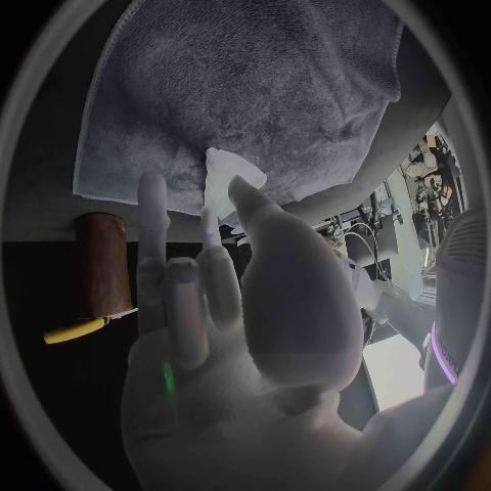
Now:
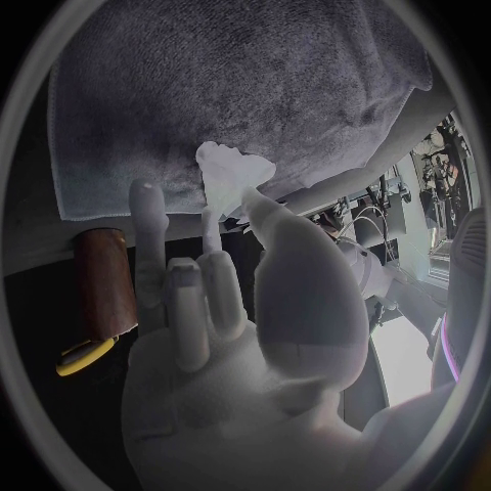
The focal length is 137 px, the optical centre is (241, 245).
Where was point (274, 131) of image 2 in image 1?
[264, 143]
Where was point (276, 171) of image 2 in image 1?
[267, 180]
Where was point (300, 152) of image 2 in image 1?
[287, 165]
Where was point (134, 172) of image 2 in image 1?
[147, 162]
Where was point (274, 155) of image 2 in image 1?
[265, 166]
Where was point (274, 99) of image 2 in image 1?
[263, 117]
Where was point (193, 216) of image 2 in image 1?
[192, 218]
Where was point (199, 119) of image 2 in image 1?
[205, 127]
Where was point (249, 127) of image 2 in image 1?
[243, 138]
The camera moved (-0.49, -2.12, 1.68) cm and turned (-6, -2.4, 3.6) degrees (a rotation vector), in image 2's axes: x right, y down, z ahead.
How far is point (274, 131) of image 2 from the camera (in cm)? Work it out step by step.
Same point in image 1: (264, 143)
Lens distortion: too large to triangulate
Estimated depth ≈ 9.6 cm
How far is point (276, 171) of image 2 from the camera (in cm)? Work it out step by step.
Same point in image 1: (267, 180)
Lens distortion: too large to triangulate
Estimated depth ≈ 16.4 cm
